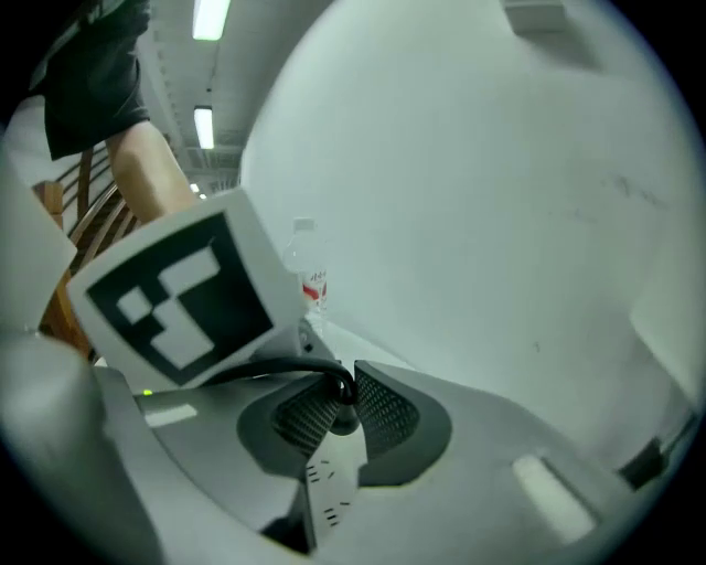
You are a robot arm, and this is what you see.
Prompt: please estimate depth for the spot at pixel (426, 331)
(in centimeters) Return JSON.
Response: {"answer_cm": 23.5}

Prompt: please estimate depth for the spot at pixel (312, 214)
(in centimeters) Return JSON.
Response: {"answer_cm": 44.4}

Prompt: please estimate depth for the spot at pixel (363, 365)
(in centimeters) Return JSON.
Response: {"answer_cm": 10.1}

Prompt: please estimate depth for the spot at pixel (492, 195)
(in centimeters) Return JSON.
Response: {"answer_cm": 14.2}

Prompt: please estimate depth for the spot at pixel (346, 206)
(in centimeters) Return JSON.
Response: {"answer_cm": 33.2}

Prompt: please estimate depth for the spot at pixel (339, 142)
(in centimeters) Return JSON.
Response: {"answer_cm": 31.4}

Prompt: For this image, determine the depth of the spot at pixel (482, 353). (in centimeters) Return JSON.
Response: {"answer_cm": 17.2}

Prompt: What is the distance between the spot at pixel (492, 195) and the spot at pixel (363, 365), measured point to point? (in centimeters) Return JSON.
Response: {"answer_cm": 21.5}

